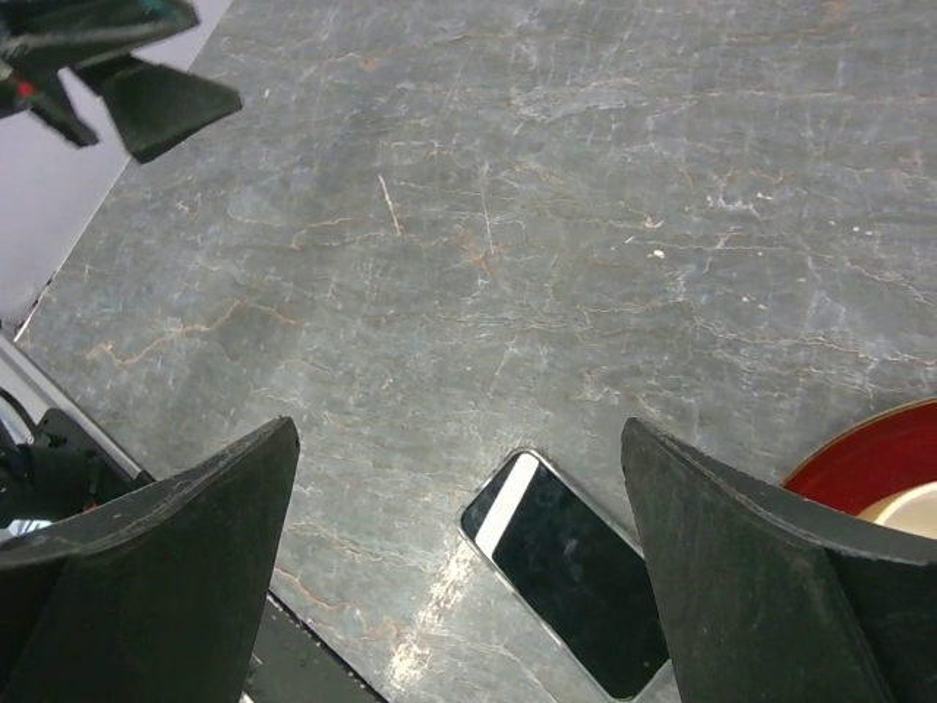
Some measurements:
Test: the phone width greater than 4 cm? Yes
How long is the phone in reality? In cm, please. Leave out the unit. 14.5
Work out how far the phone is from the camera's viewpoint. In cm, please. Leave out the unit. 34.4
